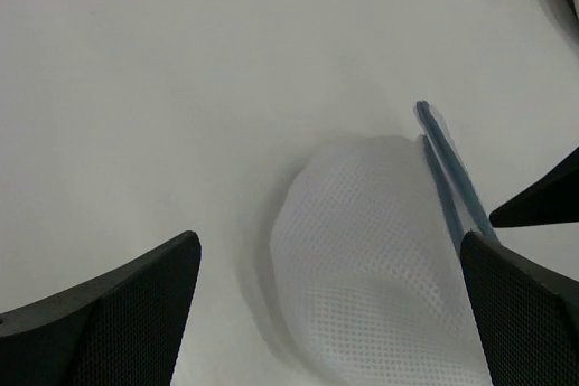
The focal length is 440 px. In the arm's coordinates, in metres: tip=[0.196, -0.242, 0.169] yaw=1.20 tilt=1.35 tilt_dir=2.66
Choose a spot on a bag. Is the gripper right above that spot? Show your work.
Bag: pixel (365, 292)
Going straight down, the gripper lands at: (231, 319)
Offset right in the image: about 0.069 m
Offset up in the image: about 0.013 m
Image right, in the arm's axes = (cos(yaw), sin(yaw)) = (cos(1.20), sin(1.20)) = (0.362, 0.932)
Image up, in the arm's axes = (-sin(yaw), cos(yaw)) = (-0.932, 0.362)
Move = offset right * image right + offset up * image up = 0.069 * (0.362, 0.932) + 0.013 * (-0.932, 0.362) = (0.013, 0.069) m
Target = tip + move = (0.196, -0.242) + (0.013, 0.069) = (0.209, -0.173) m
Length of the move = sqrt(0.013^2 + 0.069^2) = 0.070 m
Lined up (within 0.02 m)? 0.070 >= 0.02, so no
